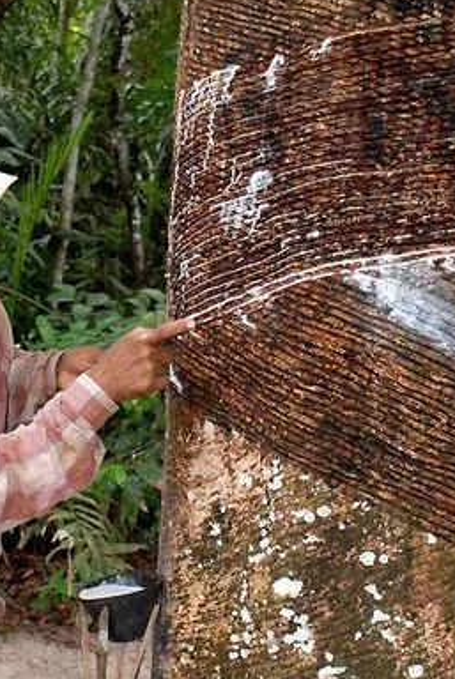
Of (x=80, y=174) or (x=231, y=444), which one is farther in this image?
(x=80, y=174)

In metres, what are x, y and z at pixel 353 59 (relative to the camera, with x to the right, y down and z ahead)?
(0.17, -0.38, 1.84)

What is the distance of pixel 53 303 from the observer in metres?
6.89

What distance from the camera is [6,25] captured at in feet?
28.4

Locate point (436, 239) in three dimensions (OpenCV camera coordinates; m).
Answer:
(0.28, -0.13, 1.82)

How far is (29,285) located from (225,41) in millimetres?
5425

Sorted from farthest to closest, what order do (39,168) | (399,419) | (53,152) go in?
1. (39,168)
2. (53,152)
3. (399,419)

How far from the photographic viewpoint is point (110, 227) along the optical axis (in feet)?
26.4

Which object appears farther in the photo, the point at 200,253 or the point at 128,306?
the point at 128,306

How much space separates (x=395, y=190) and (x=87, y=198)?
649cm

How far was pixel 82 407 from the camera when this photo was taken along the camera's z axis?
2.16 m

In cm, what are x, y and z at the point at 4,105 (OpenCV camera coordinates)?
(-130, -136, 782)

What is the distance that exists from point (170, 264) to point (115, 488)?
4187 millimetres

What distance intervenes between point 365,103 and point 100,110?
6.43 metres

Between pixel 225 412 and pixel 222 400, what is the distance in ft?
0.06

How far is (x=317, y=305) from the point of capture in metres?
1.85

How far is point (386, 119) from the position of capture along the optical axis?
1.83m

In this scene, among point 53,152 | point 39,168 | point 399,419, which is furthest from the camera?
point 39,168

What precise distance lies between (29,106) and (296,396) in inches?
252

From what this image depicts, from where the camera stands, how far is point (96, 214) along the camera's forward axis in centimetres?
818

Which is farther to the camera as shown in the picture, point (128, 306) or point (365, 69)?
point (128, 306)

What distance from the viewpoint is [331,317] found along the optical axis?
1.84 metres

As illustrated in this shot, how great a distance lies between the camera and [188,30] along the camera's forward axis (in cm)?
207
